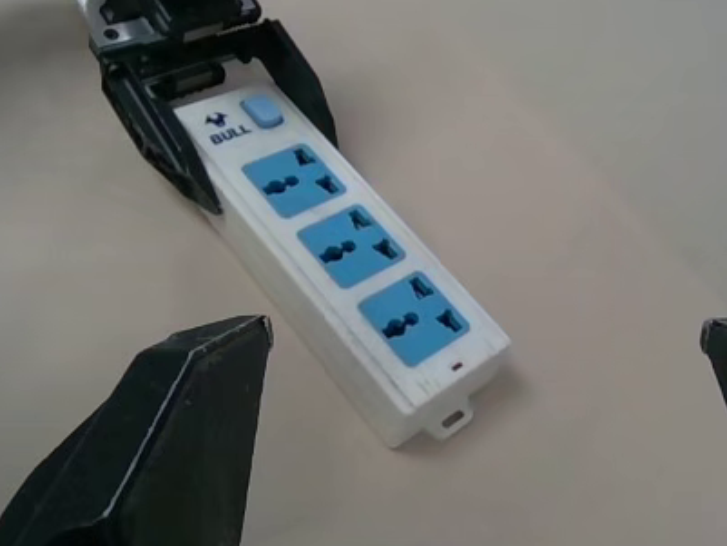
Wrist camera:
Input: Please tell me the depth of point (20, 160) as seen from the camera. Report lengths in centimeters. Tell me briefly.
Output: Seen from the camera, point (20, 160) lies at a depth of 34.1 cm.
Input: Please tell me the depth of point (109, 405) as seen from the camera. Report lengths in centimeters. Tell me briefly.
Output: Seen from the camera, point (109, 405) lies at a depth of 7.2 cm.
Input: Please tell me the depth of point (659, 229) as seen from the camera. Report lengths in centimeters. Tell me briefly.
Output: Seen from the camera, point (659, 229) lies at a depth of 40.3 cm.
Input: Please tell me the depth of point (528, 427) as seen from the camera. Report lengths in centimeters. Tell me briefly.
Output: Seen from the camera, point (528, 427) lies at a depth of 30.7 cm.
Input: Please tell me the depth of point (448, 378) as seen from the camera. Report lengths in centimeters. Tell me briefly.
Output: Seen from the camera, point (448, 378) lies at a depth of 27.3 cm.
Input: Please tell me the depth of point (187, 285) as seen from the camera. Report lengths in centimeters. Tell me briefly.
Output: Seen from the camera, point (187, 285) lies at a depth of 31.7 cm.
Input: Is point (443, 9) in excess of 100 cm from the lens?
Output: Nope.
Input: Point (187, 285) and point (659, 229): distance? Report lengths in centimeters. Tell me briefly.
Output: The real-world distance between point (187, 285) and point (659, 229) is approximately 26.4 cm.
